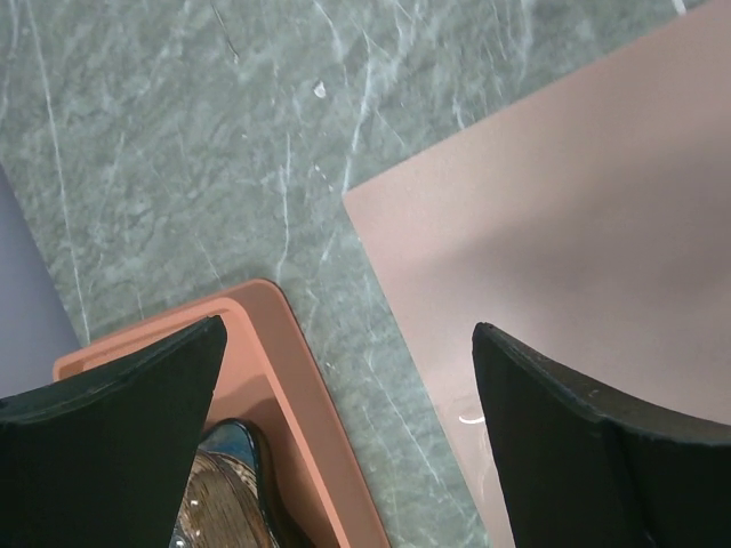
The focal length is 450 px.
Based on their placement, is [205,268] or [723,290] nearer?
[723,290]

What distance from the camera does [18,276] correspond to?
0.43 meters

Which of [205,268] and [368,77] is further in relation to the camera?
[205,268]

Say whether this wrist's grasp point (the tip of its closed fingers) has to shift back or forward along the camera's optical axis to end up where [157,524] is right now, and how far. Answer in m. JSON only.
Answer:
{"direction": "back", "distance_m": 0.046}

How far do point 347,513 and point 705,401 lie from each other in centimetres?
21.9

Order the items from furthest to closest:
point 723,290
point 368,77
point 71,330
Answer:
point 71,330 → point 368,77 → point 723,290

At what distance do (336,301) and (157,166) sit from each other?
0.585 ft

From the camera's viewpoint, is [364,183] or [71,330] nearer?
[364,183]

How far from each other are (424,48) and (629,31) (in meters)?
0.10

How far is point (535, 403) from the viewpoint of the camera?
0.312ft

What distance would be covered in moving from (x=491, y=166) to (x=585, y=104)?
0.05 meters

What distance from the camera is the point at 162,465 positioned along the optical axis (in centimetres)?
10.6

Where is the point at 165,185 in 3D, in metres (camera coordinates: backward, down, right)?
(-0.341, -0.070, -0.152)

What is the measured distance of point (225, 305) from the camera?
0.951ft

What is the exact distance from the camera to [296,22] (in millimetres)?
276

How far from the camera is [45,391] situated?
0.09m

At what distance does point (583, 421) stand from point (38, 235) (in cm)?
48.5

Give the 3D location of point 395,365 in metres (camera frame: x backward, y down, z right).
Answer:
(-0.292, 0.058, 0.021)

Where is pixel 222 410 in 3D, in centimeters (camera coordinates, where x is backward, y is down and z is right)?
(-33.8, 10.1, -10.8)

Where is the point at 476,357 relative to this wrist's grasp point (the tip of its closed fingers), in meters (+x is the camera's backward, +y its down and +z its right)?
(0.006, 0.008, 0.042)

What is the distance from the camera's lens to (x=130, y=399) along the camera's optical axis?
9.1 cm

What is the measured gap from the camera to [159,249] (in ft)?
1.17

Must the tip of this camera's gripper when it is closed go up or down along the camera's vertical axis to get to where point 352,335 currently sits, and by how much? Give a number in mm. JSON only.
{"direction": "down", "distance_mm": 21}

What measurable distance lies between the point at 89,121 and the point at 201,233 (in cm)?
14.1

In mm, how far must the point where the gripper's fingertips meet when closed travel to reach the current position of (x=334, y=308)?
154

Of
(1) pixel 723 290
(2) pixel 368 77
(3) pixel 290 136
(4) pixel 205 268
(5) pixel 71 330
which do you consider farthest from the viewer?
(5) pixel 71 330

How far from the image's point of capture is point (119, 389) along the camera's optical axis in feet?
0.28
